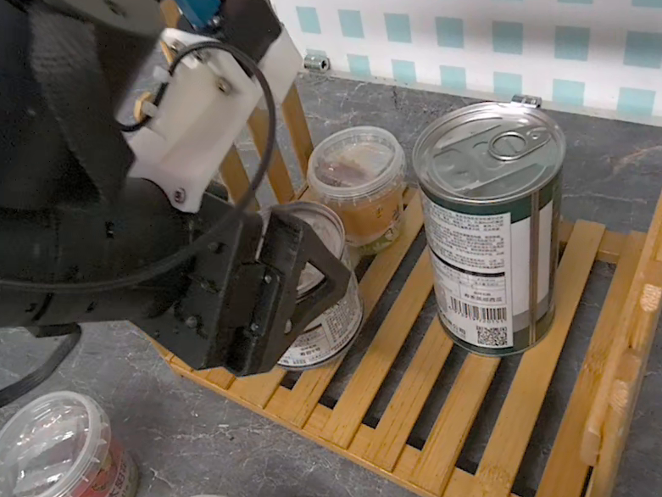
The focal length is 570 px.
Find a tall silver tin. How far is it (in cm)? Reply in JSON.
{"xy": [488, 228], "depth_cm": 28.7}
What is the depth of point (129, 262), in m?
0.221
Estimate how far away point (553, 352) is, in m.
0.352
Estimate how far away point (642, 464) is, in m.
0.316
